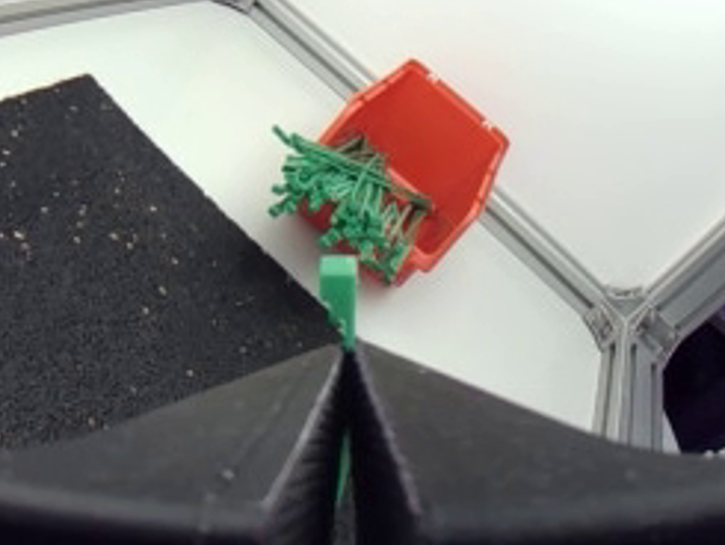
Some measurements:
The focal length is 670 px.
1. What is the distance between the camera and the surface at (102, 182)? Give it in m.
About 0.467 m from the camera.
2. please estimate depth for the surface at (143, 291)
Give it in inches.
I'd say 17.0 in.
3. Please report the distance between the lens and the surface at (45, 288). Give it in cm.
I'd estimate 38.3 cm.
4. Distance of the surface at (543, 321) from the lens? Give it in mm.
Around 770 mm.
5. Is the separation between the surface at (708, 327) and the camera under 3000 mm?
yep
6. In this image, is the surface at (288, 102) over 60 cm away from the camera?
yep
